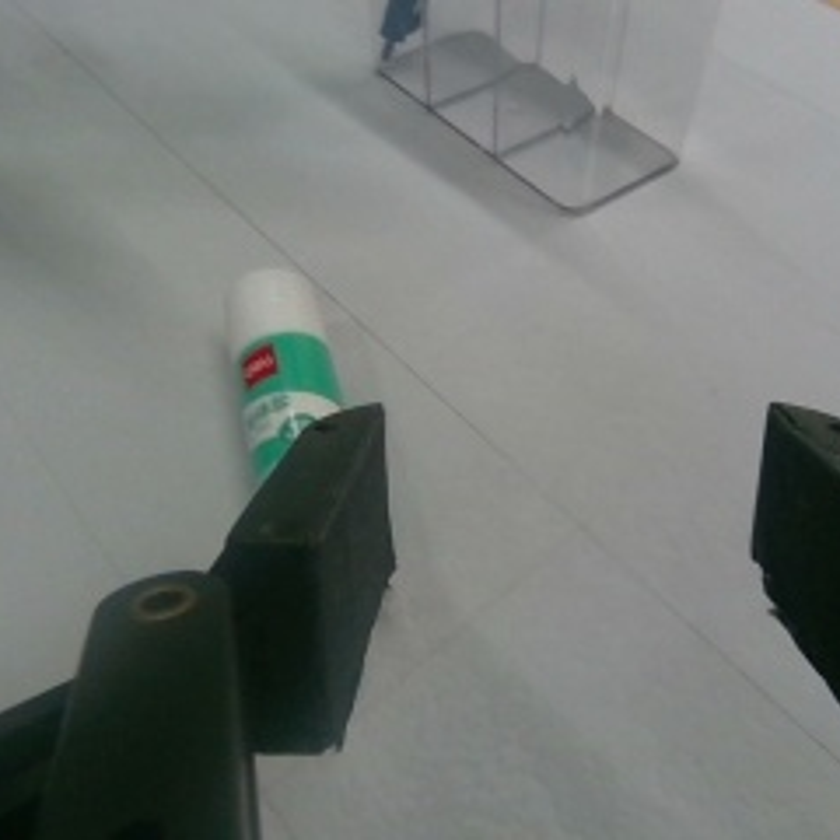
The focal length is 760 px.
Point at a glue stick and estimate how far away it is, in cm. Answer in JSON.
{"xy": [278, 337], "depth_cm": 19.2}
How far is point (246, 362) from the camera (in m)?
0.191
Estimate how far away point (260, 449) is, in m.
0.176
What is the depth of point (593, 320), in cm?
23.5
